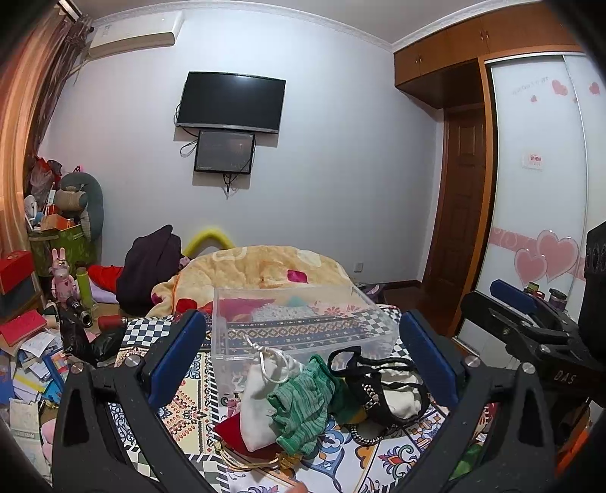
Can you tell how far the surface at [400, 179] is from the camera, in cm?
204.1 cm

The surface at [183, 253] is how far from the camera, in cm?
154.4 cm

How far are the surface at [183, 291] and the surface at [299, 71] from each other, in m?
1.756 m

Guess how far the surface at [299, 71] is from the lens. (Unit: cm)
148.1 cm

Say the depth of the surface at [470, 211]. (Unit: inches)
69.7 in

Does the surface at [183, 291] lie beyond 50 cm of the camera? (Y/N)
Y

